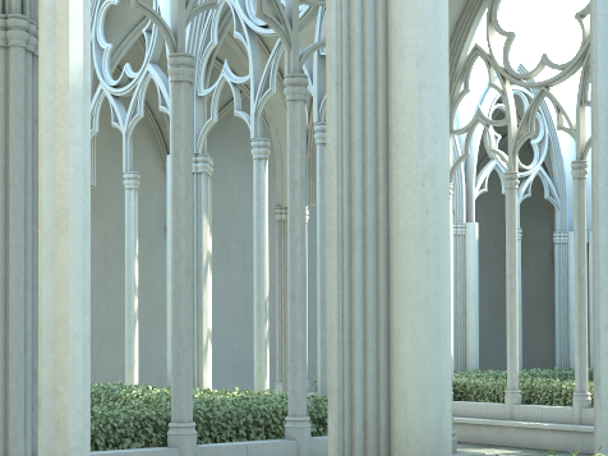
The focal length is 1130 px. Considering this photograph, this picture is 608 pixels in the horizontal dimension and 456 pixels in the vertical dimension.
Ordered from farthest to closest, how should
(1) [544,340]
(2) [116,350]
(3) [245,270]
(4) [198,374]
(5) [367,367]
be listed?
(1) [544,340], (3) [245,270], (2) [116,350], (4) [198,374], (5) [367,367]

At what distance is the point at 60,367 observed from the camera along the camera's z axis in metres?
4.25

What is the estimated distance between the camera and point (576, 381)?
51.8ft

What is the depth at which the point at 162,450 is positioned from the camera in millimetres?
9674

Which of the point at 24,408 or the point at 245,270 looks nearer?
the point at 24,408

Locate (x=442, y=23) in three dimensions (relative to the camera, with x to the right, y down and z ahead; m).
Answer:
(0.63, -0.92, 5.24)

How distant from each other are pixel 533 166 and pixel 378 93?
21.1 m

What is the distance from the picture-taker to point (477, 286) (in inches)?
941

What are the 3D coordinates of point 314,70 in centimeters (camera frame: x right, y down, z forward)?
(13, -182, 1335)

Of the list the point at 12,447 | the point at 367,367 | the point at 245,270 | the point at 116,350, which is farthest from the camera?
the point at 245,270

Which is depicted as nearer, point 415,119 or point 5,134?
point 415,119

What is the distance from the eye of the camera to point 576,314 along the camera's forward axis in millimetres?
15873

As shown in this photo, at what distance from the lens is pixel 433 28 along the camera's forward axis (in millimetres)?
5200

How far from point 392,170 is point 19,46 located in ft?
15.6

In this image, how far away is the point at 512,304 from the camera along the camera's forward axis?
16.9m

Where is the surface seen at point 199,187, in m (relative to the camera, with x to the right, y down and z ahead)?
(-1.40, -0.54, 15.36)

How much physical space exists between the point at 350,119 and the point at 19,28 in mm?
4596

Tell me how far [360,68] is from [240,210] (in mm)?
20668

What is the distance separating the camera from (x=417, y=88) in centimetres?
516

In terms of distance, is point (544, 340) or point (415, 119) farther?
point (544, 340)

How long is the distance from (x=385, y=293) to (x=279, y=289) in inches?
631

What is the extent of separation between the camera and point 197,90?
15.4 meters

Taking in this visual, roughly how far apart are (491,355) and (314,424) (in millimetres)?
19862
